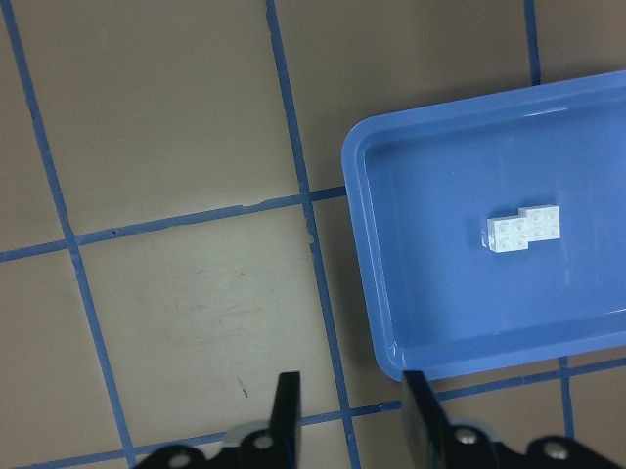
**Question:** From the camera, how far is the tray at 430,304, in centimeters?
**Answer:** 47.4

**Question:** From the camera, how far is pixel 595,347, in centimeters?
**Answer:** 45.4

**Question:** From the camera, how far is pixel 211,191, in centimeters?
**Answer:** 45.2

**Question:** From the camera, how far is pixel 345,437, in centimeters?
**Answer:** 49.8

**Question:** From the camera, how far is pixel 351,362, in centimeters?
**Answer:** 48.4

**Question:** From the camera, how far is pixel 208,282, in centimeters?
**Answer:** 46.7

